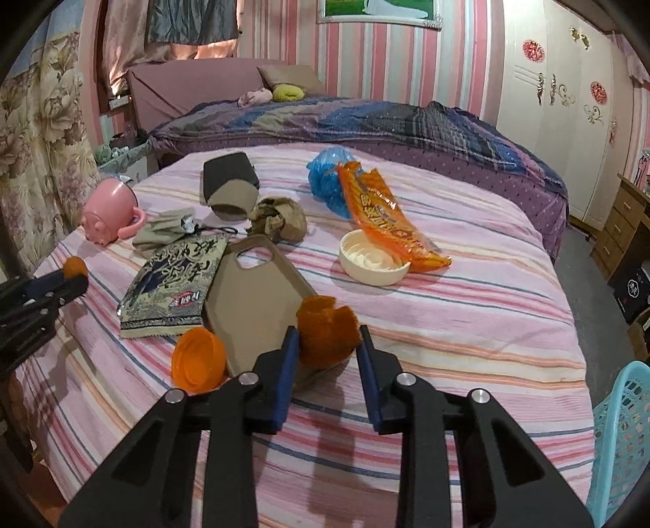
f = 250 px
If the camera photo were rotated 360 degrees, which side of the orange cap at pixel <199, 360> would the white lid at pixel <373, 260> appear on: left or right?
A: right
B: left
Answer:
A: right
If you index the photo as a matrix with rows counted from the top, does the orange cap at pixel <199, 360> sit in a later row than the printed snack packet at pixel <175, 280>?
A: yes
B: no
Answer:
A: yes
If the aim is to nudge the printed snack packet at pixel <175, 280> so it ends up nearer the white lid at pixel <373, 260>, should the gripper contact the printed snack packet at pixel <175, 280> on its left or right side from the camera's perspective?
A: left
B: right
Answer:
A: left
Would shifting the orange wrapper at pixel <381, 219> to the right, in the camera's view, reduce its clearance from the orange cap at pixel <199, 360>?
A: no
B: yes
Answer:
A: no
